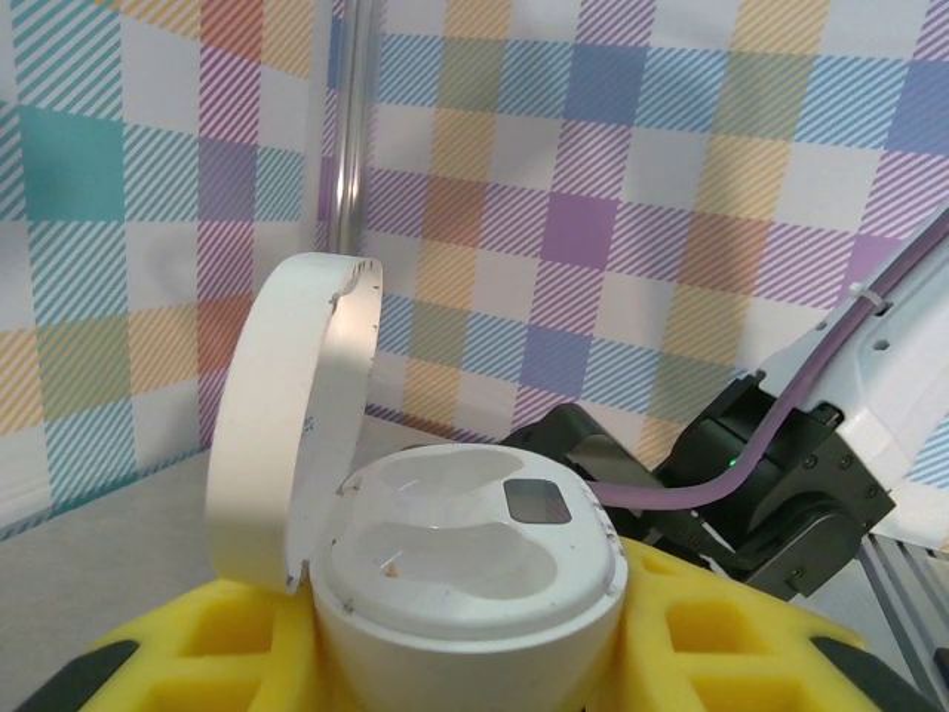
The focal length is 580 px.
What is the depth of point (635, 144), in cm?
70.2
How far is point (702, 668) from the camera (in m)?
0.06
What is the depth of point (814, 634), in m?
0.06
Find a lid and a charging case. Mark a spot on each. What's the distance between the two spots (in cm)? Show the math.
Lid: pixel (288, 426), depth ≈ 5.2 cm
Charging case: pixel (466, 570), depth ≈ 6.5 cm
Gap across the image ≈ 2.4 cm
Depth gap = 6.5 − 5.2 = 1.3 cm
Total distance = √(gap across the image² + depth gap²) = √(2.4² + 1.3²) = 2.7 cm
